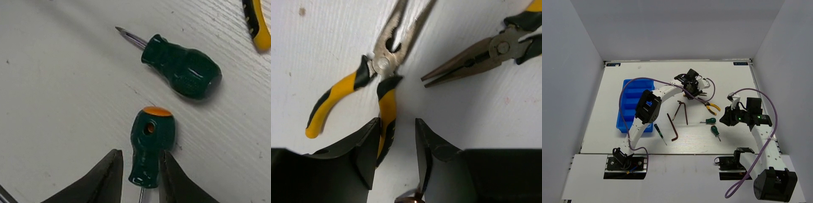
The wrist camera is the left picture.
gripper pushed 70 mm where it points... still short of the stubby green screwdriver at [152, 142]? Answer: Nope
